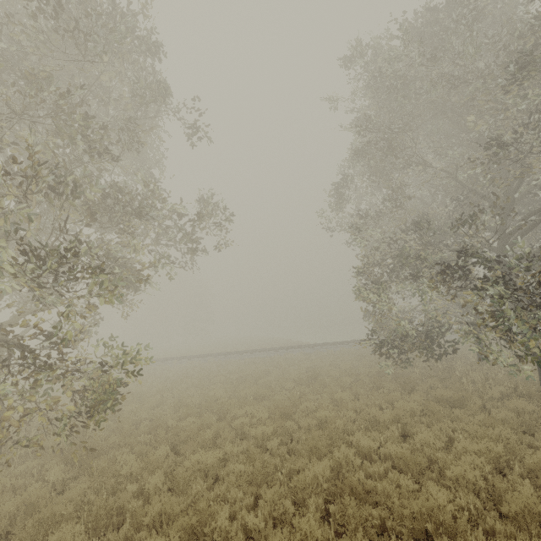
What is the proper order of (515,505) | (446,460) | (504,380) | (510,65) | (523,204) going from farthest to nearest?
(523,204)
(504,380)
(510,65)
(446,460)
(515,505)

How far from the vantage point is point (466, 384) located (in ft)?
34.6

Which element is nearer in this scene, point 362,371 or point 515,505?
point 515,505

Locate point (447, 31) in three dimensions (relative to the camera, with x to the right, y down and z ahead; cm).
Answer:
(626, -844, 956)

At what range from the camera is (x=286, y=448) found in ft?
24.2

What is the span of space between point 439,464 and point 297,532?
11.9 feet

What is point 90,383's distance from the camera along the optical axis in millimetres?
7172

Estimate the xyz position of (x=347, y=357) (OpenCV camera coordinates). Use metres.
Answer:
(5.83, 6.61, 20.62)

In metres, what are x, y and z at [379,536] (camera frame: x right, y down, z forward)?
(1.85, 4.54, 4.62)

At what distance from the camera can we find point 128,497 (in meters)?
5.70

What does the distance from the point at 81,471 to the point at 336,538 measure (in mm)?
6546

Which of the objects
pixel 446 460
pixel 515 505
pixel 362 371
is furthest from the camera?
pixel 362 371

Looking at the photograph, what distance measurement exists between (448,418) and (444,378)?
5495mm

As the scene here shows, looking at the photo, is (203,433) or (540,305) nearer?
(540,305)

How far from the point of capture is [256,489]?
559 centimetres

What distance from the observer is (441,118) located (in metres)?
12.0

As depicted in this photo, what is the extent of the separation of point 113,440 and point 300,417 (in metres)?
6.14

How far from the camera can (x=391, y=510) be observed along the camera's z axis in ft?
15.9

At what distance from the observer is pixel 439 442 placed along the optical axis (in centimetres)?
665

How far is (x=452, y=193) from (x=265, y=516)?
555 inches

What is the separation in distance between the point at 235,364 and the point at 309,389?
11194mm
